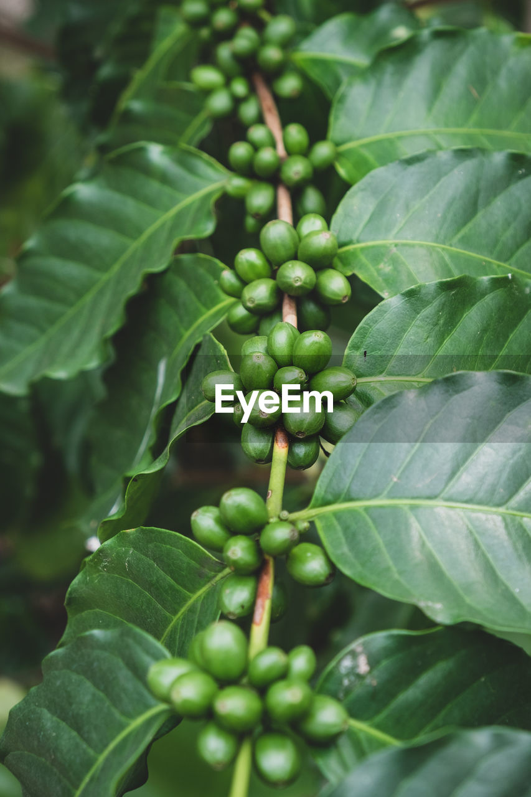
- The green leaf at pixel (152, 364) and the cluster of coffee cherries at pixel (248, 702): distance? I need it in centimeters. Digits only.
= 17.2
